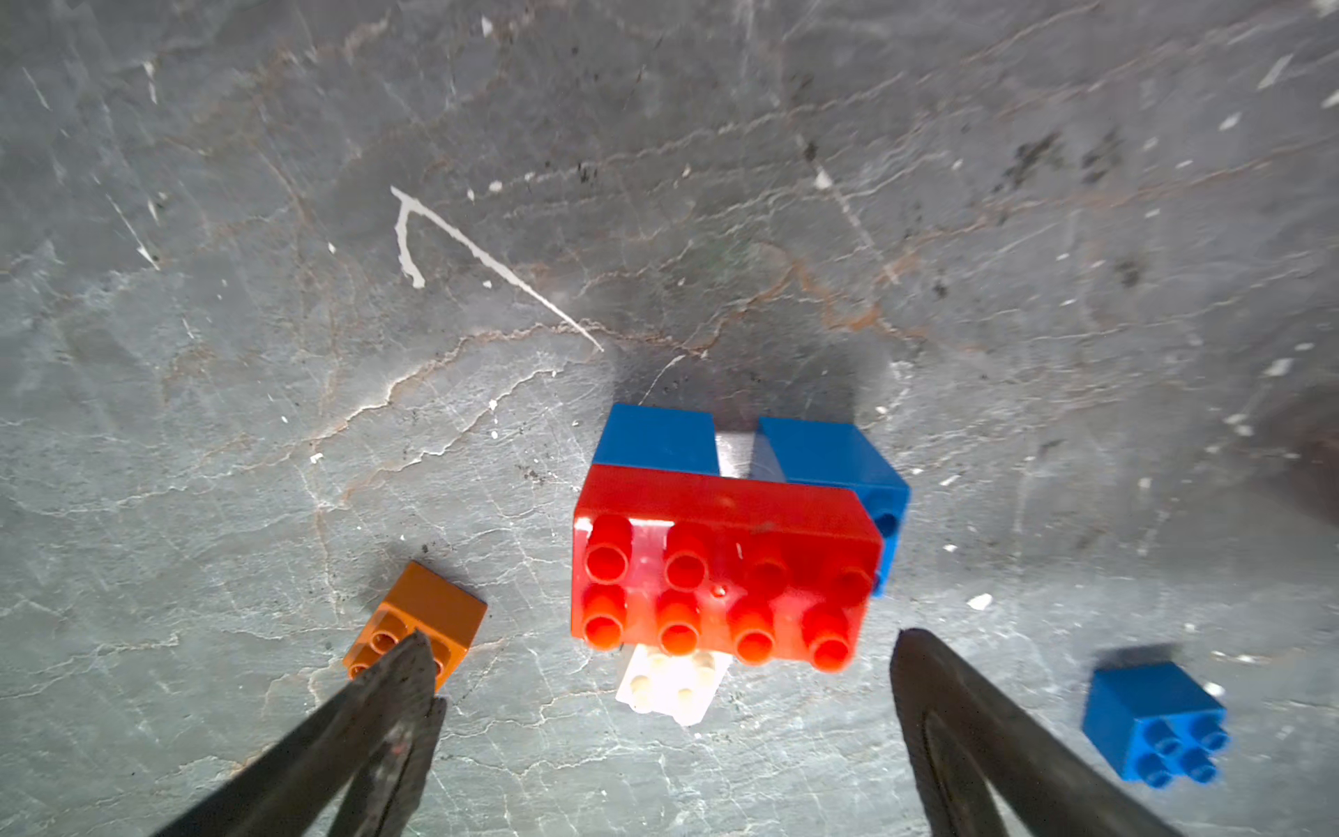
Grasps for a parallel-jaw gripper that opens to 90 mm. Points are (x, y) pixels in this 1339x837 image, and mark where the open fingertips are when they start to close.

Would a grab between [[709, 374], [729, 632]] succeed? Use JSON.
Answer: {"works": true}

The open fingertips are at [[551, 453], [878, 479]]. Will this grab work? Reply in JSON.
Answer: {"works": true}

